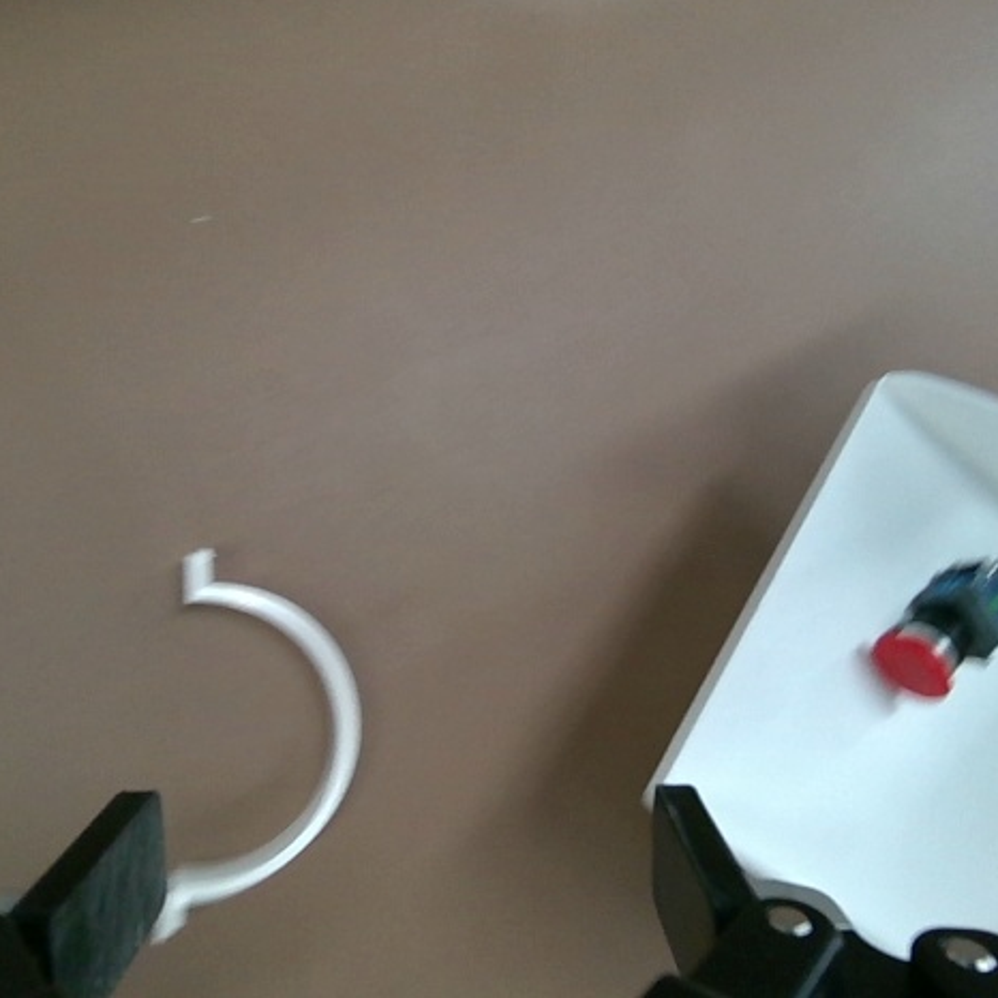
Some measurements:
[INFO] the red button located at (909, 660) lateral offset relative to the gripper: 9.6 in right
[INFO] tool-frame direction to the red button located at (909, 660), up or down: down
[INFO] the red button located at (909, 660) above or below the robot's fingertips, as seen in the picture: above
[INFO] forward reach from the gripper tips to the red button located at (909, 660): 10.6 in
